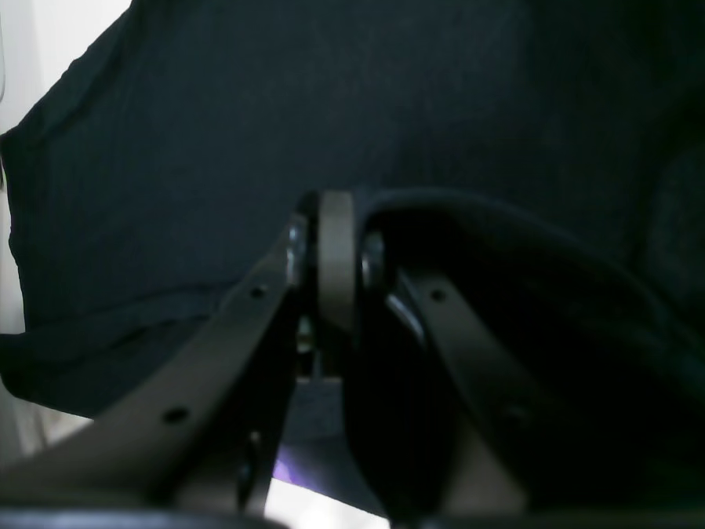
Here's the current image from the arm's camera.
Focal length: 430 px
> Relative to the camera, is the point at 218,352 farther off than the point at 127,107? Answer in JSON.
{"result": false}
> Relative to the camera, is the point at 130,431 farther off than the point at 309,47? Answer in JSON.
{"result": false}
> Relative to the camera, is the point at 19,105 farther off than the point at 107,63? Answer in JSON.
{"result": true}
